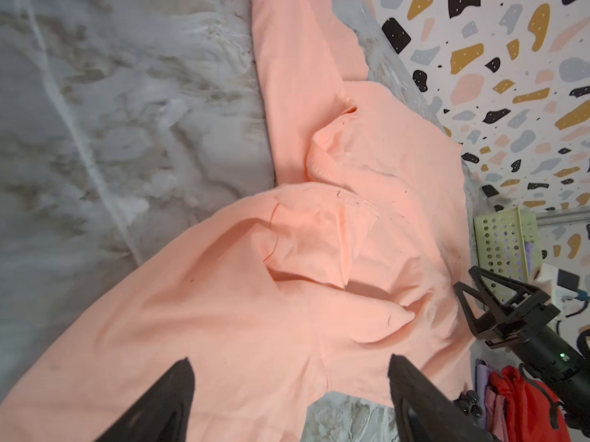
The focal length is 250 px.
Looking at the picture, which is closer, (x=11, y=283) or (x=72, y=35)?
(x=11, y=283)

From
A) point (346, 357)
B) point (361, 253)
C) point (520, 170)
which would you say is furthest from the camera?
point (520, 170)

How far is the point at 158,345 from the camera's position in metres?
0.158

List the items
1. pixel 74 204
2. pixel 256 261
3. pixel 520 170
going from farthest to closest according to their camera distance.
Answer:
1. pixel 520 170
2. pixel 256 261
3. pixel 74 204

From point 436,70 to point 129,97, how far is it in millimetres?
522

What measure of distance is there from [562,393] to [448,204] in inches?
12.01

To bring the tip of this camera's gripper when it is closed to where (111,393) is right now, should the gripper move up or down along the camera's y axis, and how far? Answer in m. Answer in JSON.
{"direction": "down", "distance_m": 0.040}

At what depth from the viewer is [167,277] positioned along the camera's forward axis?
0.161 m

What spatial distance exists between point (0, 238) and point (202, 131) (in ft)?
0.424

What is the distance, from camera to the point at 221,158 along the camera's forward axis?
0.205 meters

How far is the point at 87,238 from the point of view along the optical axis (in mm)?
144

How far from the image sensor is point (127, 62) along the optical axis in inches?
6.76

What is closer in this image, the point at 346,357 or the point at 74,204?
the point at 74,204

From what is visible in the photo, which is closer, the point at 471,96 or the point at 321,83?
the point at 321,83

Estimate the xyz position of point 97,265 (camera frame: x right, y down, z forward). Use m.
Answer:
(-0.117, 0.025, 0.145)

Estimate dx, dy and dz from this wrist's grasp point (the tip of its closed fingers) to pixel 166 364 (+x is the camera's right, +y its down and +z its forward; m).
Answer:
(-0.084, 0.034, 0.069)

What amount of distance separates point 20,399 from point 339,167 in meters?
0.284

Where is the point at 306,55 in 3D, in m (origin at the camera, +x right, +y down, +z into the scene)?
(0.012, -0.156, 0.259)

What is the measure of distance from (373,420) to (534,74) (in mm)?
580

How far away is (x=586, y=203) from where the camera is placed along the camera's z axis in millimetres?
652

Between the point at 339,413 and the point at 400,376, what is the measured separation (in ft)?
0.708

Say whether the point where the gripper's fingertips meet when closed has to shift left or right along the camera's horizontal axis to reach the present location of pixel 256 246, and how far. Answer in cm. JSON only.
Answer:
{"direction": "left", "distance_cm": 2.8}

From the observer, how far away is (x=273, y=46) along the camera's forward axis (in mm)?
243

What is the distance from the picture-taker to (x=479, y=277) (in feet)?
1.224

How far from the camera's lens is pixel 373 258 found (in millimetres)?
317

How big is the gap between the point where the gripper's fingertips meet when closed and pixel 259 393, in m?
0.130

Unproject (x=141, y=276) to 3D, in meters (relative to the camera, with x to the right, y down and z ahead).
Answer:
(-0.096, 0.032, 0.151)
